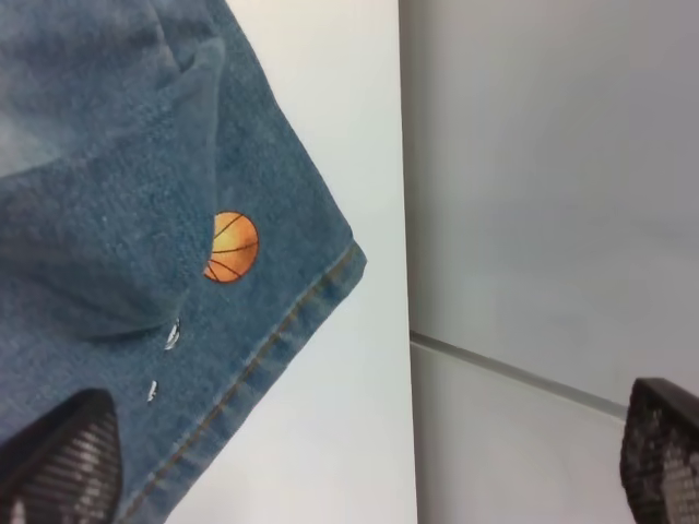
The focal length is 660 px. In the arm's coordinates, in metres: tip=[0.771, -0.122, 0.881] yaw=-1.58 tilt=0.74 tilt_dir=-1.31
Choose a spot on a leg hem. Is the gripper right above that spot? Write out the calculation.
Leg hem: at (274, 329)
Spot straight below the gripper: (122, 312)
Gap right in the image ≈ 0.062 m
Gap up in the image ≈ -0.021 m
Image right, in the arm's axes = (cos(yaw), sin(yaw)) = (cos(-1.58), sin(-1.58)) = (-0.009, -1.000)
Image up, in the arm's axes = (-sin(yaw), cos(yaw)) = (1.000, -0.009)
Move = gap right · image right + gap up · image up = 0.062 · (-0.009, -1.000) + (-0.021) · (1.000, -0.009) = (-0.022, -0.062) m
New position = tip + move = (0.771, -0.122) + (-0.022, -0.062) = (0.749, -0.184) m
Length of the move = √((-0.022)² + (-0.062)²) = 0.066 m
Lined up (within 0.02 m)? 0.066 ≥ 0.02, so no
